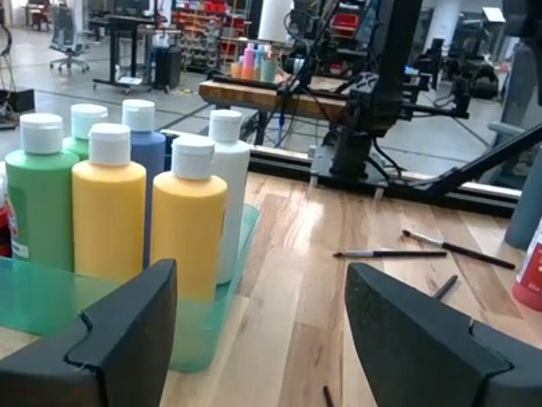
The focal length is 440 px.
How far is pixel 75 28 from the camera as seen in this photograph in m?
4.426

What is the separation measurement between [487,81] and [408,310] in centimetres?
306.4

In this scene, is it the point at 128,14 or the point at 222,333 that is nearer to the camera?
the point at 222,333

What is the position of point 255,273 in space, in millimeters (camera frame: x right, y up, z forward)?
(-18, -77, 476)

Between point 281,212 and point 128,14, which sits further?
point 128,14

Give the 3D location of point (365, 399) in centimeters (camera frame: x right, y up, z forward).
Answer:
(7.0, -14.7, 33.0)

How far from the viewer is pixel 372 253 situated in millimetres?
557

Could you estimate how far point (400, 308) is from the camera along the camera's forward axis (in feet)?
0.268

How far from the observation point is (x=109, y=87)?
4165mm

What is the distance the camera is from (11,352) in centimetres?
30.9

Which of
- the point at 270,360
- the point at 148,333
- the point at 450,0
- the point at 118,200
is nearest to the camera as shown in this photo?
the point at 148,333

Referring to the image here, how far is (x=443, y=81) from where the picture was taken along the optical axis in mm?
2979

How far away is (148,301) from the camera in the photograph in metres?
0.078

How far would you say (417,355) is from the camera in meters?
0.076

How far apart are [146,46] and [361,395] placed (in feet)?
14.135

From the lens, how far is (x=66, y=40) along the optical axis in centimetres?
439.3

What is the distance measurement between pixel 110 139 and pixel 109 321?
0.230 metres

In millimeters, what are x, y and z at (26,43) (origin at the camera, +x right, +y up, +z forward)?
(-2638, 1724, 4433)

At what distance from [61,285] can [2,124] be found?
149.96 inches

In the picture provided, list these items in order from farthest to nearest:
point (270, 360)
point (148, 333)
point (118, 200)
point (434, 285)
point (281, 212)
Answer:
point (281, 212) → point (434, 285) → point (270, 360) → point (118, 200) → point (148, 333)

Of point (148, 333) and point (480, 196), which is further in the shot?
point (480, 196)

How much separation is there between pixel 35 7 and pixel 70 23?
42.5 centimetres

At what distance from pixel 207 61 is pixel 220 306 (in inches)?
162.36
